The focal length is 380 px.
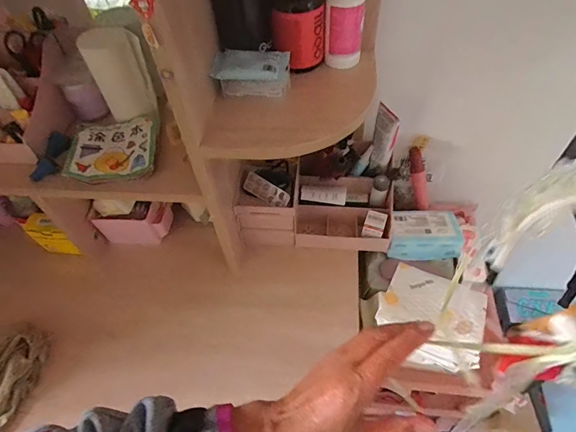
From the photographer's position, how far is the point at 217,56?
20.79 inches

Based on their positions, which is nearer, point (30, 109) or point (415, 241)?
point (30, 109)

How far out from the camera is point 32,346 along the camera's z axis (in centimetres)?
63.0

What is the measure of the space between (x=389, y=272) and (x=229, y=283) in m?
0.309

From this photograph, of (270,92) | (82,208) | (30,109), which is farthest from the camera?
(82,208)

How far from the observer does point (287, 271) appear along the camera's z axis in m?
0.726

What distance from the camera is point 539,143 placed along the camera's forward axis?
30.43 inches

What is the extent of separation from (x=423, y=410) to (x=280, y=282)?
43.7cm

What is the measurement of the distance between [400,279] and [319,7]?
1.559 ft

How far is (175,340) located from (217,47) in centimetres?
49.3

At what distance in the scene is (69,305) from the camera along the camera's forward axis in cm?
76.7

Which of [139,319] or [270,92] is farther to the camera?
[139,319]

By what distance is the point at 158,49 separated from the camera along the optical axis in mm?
369

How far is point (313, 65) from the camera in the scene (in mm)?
561

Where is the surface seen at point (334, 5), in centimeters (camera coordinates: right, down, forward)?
(6.2, -28.1, 50.6)

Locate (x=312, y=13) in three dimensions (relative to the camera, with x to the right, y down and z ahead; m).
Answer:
(0.033, -0.272, 0.509)

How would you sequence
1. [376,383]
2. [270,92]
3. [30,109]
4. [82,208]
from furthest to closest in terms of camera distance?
[82,208], [30,109], [270,92], [376,383]

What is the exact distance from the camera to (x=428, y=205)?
2.701ft

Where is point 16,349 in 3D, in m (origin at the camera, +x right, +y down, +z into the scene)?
(-0.444, 0.219, 0.620)

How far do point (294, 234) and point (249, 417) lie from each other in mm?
430

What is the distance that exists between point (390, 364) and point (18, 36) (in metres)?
0.690

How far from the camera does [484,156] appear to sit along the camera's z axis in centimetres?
80.2

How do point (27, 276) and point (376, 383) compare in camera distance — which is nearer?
point (376, 383)
